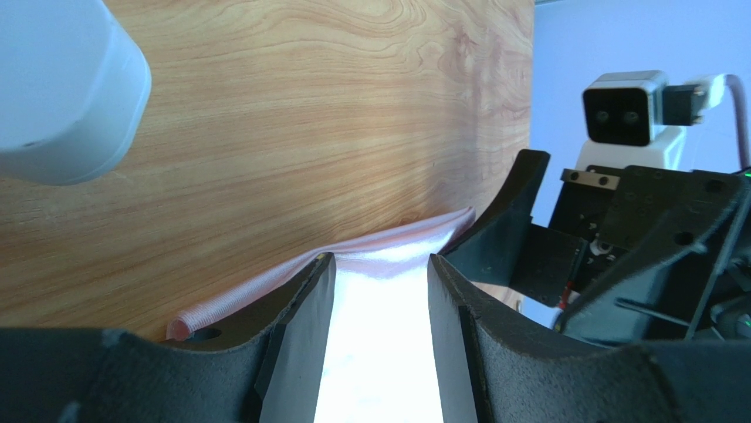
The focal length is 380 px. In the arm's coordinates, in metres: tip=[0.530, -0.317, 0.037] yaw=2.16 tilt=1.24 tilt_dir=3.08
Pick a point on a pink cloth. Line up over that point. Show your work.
Pink cloth: pixel (379, 254)
Going straight down, the gripper lands at: (334, 259)
Offset right in the picture ≈ 0.033 m
Offset up in the picture ≈ -0.001 m
Picture right, in the arm's axes = (cos(yaw), sin(yaw)) = (cos(2.16), sin(2.16)) = (-0.556, 0.831)
Picture up, in the arm's axes = (-sin(yaw), cos(yaw)) = (-0.831, -0.556)
Move = offset right · picture right + offset up · picture up = 0.033 · (-0.556, 0.831) + (-0.001) · (-0.831, -0.556) = (-0.018, 0.028) m
New position = tip + move = (0.530, -0.317) + (-0.018, 0.028) = (0.512, -0.289) m
Distance to move = √((-0.018)² + 0.028²) = 0.033 m
Already lined up (within 0.02 m)? 0.033 ≥ 0.02, so no
